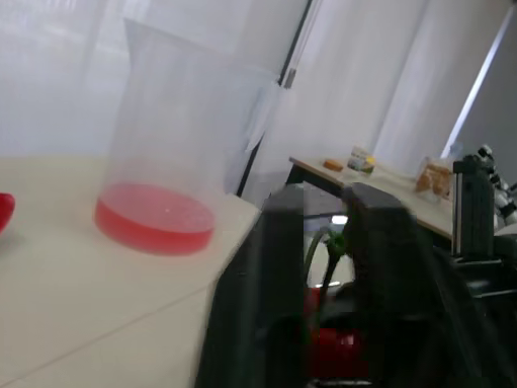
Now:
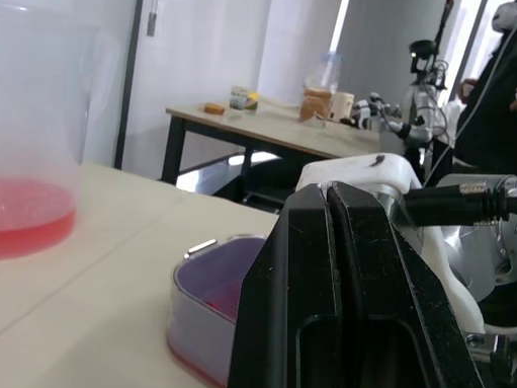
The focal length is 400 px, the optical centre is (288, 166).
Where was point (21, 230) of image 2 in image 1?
[174, 234]
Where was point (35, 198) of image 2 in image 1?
[191, 209]
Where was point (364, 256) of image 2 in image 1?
on the gripper
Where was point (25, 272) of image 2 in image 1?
[170, 270]
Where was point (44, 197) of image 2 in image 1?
[196, 210]
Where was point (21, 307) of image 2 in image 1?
[166, 298]
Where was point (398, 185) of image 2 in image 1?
moved
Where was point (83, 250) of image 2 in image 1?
[215, 264]
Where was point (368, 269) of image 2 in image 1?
on the gripper
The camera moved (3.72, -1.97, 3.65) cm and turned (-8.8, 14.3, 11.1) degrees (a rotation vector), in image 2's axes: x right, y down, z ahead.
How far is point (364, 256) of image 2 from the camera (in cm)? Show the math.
Match in image 1: it moves with the camera, so can't triangulate
Depth ≈ 6.3 cm
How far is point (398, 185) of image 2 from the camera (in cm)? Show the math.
Match in image 1: it moved, so can't triangulate
Depth ≈ 12.5 cm
